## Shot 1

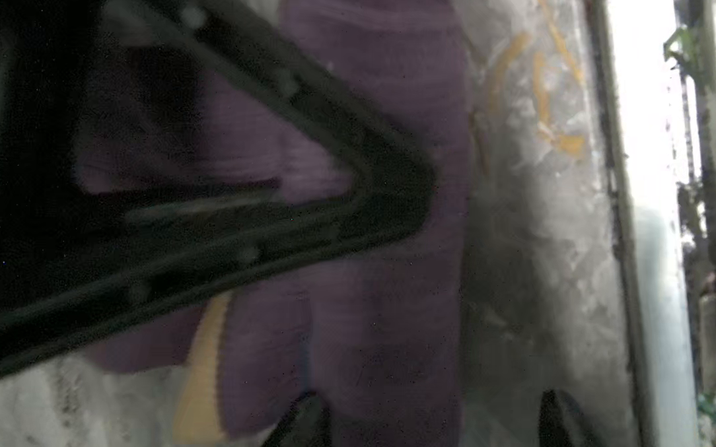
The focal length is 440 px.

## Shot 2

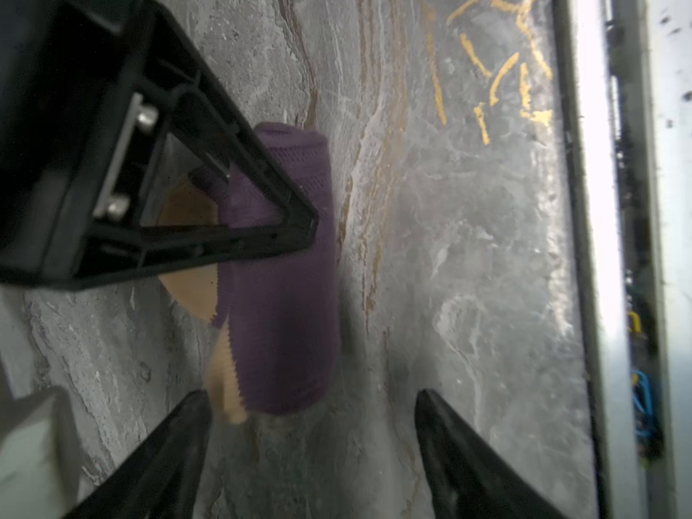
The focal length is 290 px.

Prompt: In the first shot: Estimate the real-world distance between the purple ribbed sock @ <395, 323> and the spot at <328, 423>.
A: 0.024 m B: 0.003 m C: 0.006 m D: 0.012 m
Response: A

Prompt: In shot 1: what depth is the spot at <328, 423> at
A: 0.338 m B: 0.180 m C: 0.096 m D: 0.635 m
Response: C

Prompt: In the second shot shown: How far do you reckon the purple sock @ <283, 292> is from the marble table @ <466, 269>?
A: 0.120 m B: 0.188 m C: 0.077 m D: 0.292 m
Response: C

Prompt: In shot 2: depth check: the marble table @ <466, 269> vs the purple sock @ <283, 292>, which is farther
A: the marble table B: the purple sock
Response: A

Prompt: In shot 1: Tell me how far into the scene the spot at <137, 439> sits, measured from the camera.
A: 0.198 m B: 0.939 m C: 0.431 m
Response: A

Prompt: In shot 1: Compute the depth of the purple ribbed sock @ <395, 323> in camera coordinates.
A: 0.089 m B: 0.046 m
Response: A

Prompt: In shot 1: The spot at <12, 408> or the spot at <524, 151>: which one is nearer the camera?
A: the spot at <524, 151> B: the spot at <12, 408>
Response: A

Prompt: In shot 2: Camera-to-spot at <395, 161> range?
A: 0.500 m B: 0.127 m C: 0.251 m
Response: B

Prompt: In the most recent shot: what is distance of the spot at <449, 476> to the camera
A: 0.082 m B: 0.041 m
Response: A

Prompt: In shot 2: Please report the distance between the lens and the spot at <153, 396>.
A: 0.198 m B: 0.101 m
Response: A

